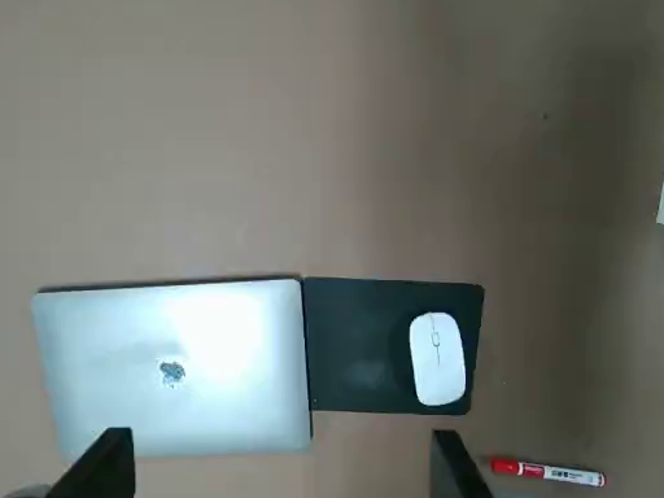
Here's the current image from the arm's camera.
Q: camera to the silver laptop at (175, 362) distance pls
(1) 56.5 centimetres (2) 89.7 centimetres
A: (1) 56.5 centimetres
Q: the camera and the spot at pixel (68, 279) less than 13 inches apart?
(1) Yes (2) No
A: (2) No
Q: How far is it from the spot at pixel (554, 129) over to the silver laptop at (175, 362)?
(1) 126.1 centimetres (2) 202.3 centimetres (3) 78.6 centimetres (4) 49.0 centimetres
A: (4) 49.0 centimetres
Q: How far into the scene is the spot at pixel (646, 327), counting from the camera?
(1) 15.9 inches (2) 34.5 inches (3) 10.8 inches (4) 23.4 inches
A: (4) 23.4 inches
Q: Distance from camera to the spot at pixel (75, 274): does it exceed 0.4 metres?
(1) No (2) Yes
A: (2) Yes
